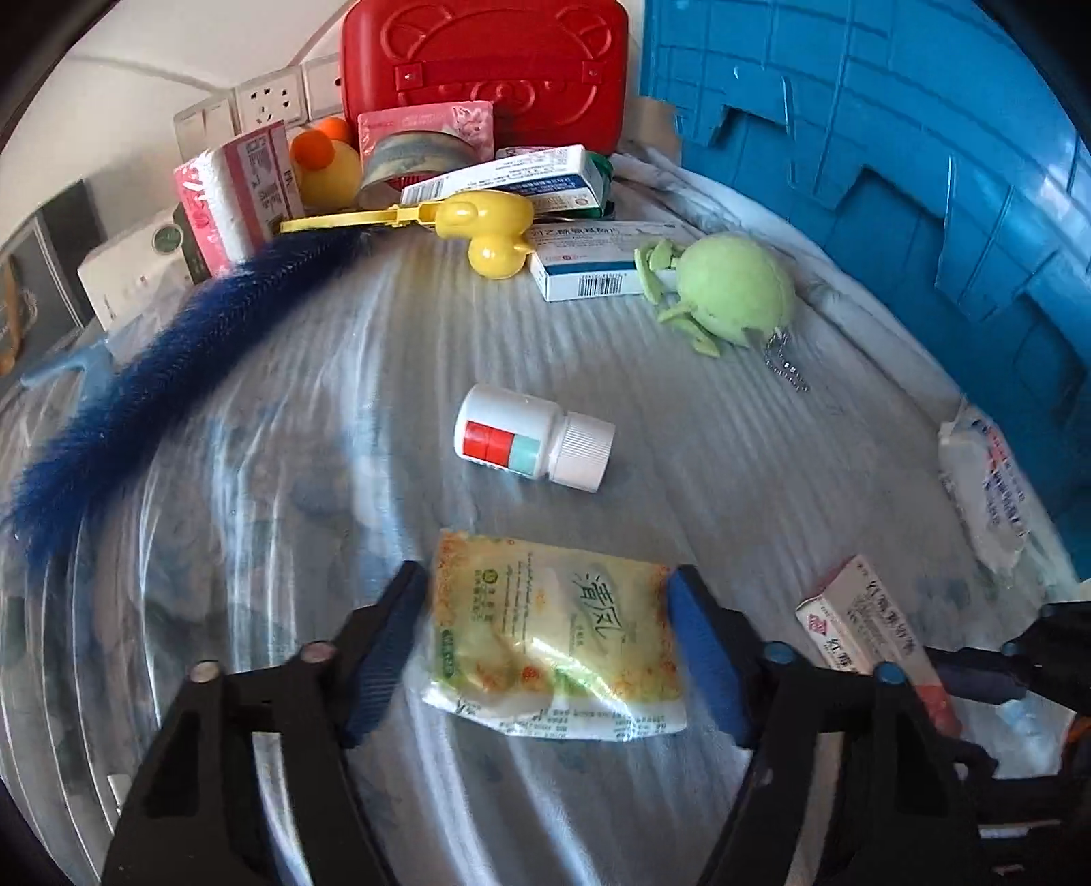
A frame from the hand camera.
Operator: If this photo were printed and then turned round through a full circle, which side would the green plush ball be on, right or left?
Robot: Right
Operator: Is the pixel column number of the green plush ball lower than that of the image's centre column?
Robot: No
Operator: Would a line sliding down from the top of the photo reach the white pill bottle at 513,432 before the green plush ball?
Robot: No
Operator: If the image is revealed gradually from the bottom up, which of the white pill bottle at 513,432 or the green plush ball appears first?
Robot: The white pill bottle
